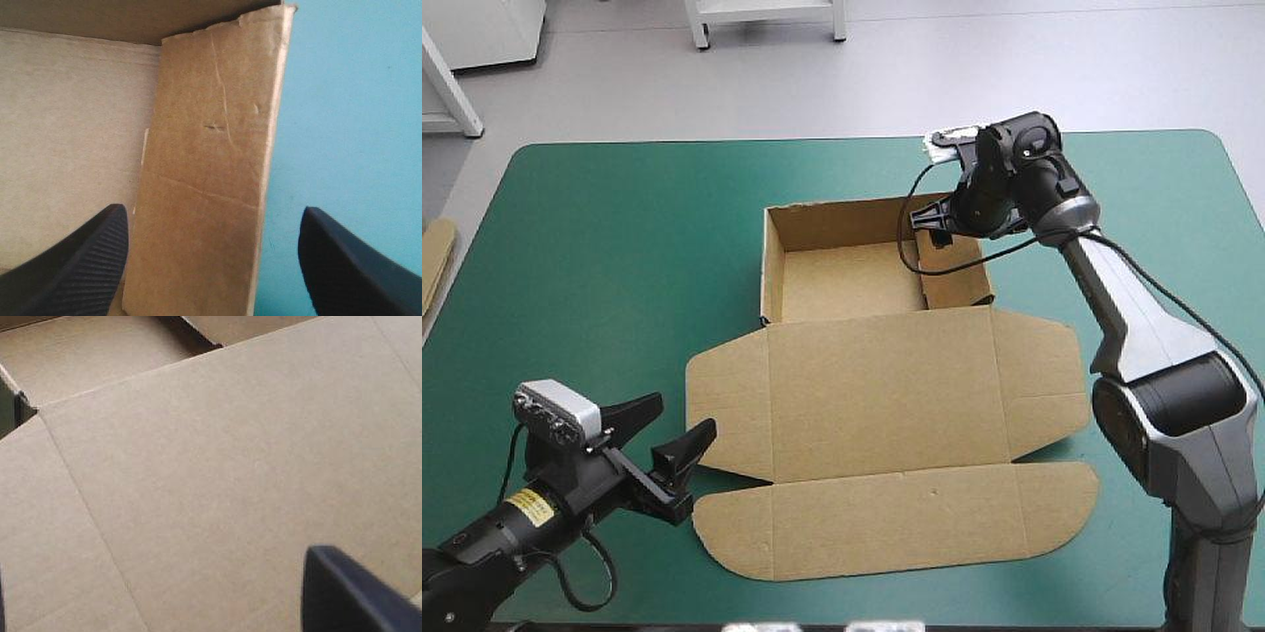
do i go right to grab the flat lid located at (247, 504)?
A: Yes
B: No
A

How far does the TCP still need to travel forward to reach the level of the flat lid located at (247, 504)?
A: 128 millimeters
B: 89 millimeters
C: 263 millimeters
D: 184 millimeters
D

